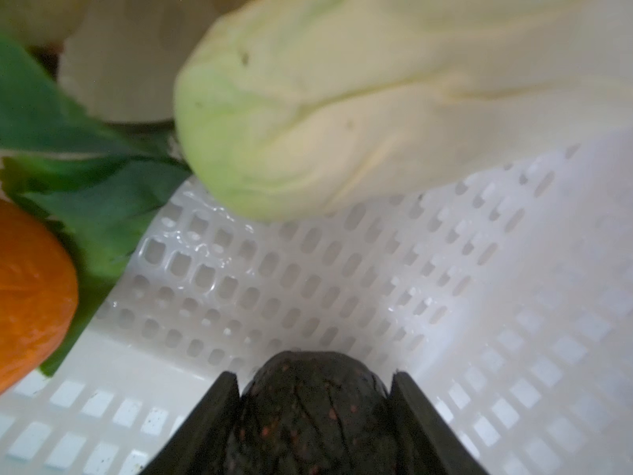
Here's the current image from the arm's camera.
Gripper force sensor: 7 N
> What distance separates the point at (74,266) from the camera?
8.0 centimetres
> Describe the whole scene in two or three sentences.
The camera looks into a white plastic container with rows of small holes. A pale green and white item that looks like a vegetable lies across the top, with green leaves and a smooth orange object at the left. Dark gripper fingers are visible at the bottom, with a dark rounded shape between them.
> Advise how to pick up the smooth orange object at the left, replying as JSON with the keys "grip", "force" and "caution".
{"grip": "close the fingers on opposite sides of its rounded body", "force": "gentle", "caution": "avoid catching the green leaf beside it"}
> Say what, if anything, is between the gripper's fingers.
A dark, rounded shape with a cracked-looking surface and small reddish specks is between the fingers.
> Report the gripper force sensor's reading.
7 N
